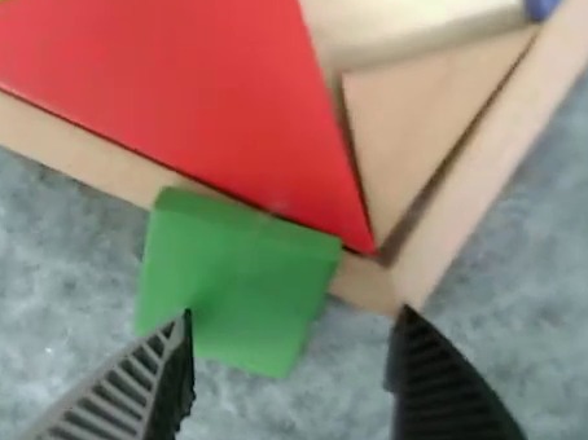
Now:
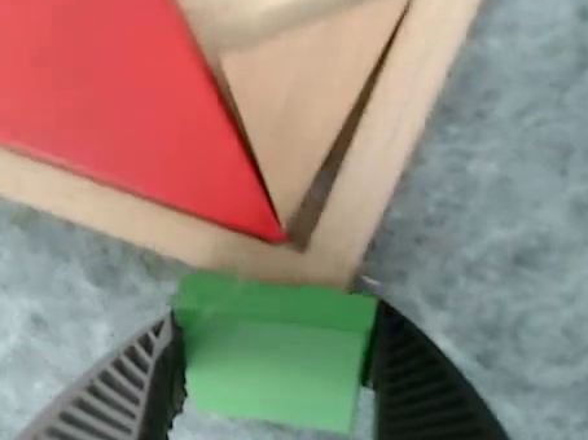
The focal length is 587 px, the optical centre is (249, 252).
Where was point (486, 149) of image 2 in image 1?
[545, 211]
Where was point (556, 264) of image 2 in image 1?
[572, 325]
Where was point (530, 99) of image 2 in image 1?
out of view
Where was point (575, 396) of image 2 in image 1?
out of view
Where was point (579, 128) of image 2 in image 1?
out of view
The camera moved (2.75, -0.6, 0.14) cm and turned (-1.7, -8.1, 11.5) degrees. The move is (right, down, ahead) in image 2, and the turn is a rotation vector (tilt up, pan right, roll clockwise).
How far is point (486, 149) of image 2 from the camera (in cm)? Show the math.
Same point in image 1: (545, 211)
Lens distortion: small
Corrected for the turn = (545, 211) rotated by (1.7, 8.1, -11.5) degrees = (641, 117)
Shift in x = 641 − 486 = 155 px
Pixels from centre = 641 − 249 = 392 px
Depth = (focal length × move right − pixels from centre × move ahead) / shift = (587 × 2.75 − 392 × 0.14) / 155 = (1614.25 − 54.88) / 155 = 1559.37 / 155 = 10.1 cm
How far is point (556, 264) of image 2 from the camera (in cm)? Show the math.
Same point in image 1: (572, 325)
Lens distortion: small
Corrected for the turn = (572, 325) rotated by (1.7, 8.1, -11.5) degrees = (696, 233)
Shift in x = 696 − 556 = 140 px
Pixels from centre = 696 − 249 = 447 px
Depth = (focal length × move right − pixels from centre × move ahead) / shift = (587 × 2.75 − 447 × 0.14) / 140 = (1614.25 − 62.58) / 140 = 1551.67 / 140 = 11.1 cm
